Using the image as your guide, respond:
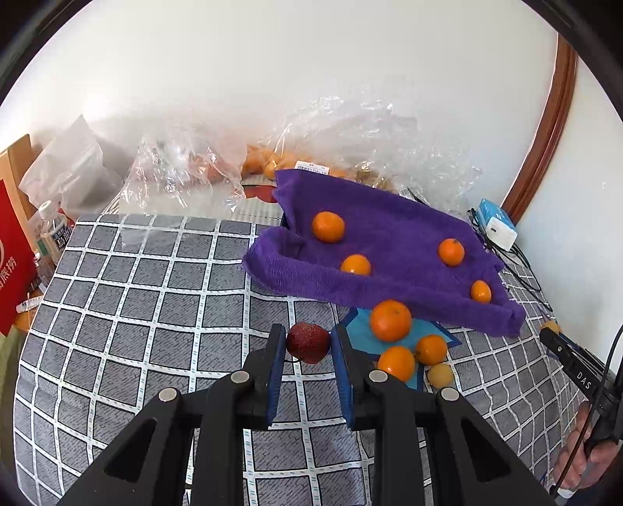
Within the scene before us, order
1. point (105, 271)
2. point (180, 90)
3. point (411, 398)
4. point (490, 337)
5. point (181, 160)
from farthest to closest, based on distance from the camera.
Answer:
point (180, 90) > point (181, 160) > point (490, 337) > point (105, 271) > point (411, 398)

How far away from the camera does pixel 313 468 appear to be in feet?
0.408

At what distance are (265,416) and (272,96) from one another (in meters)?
0.471

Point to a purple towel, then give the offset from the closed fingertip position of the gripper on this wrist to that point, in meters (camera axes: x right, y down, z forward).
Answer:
[389, 249], offset (0.109, -0.063, 0.174)

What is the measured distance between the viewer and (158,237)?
9.09 inches

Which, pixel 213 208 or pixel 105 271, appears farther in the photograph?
pixel 213 208

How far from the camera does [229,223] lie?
268mm

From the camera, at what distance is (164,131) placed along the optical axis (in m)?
0.276

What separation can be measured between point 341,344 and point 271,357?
30 millimetres

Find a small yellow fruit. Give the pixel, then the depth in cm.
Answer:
[440,375], 18.0 cm

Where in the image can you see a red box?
[11,268]

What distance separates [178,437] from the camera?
0.051 meters

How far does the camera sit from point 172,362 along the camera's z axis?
15.8cm

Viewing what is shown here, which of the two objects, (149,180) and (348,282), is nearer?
(348,282)

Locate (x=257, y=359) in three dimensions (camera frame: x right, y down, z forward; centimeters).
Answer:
(-1.9, 3.5, 8.8)

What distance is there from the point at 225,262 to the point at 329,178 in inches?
8.24

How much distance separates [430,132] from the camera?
0.409 meters

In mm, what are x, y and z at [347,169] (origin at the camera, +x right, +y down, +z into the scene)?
(72, -178, 395)

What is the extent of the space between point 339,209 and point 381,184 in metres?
0.104

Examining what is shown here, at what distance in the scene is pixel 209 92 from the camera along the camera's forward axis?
12.98 inches

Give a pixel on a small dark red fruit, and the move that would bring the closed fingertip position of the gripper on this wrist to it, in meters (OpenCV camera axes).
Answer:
[308, 341], offset (0.001, 0.001, -0.015)
